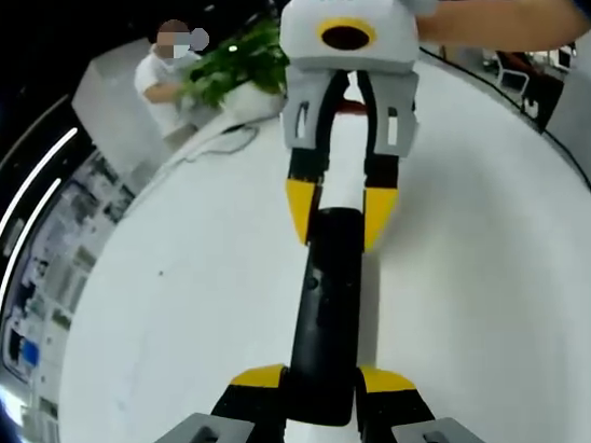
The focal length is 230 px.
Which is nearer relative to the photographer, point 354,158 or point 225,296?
point 225,296

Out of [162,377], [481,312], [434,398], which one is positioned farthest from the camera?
[162,377]

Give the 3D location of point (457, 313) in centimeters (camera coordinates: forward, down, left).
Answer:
(11.6, 5.9, -10.8)

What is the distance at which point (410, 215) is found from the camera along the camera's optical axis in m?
0.190

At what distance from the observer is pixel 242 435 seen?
42 mm

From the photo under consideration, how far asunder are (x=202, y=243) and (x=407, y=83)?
0.291 metres

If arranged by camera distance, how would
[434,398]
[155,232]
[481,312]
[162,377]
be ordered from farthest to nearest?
[155,232] → [162,377] → [481,312] → [434,398]

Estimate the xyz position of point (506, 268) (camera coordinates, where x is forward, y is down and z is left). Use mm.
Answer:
(115, 30, -159)

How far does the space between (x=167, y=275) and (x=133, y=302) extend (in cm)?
9.7

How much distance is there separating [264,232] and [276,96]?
0.474m

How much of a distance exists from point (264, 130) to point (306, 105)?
427mm

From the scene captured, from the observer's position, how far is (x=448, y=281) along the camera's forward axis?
134 mm

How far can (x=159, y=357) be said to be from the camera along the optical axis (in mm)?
191

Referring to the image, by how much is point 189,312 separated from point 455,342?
9.80 inches

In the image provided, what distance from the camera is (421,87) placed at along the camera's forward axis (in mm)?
437

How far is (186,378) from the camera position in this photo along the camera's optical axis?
0.161 meters

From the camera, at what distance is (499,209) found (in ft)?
0.492

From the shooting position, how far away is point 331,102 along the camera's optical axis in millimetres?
147

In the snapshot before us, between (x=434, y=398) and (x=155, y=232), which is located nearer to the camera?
(x=434, y=398)

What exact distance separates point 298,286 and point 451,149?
0.825 ft

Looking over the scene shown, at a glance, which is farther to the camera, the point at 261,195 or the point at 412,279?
the point at 261,195

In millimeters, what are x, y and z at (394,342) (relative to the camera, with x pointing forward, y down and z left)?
(123, 78, -63)

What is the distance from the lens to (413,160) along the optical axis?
0.244 meters
